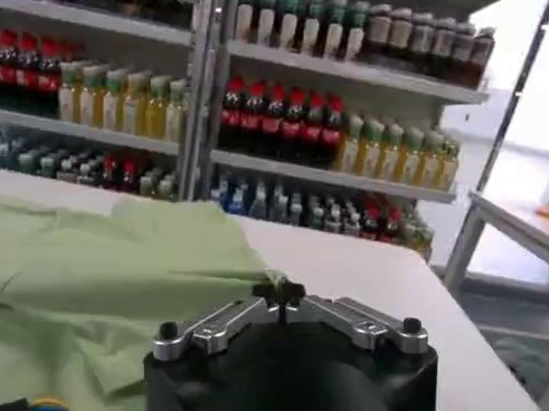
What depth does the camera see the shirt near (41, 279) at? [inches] 12.9
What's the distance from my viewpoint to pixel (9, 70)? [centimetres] 120.9
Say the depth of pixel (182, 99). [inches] 49.6
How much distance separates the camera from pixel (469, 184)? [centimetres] 191.2
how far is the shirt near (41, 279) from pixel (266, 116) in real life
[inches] 40.7
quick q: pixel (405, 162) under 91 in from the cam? yep
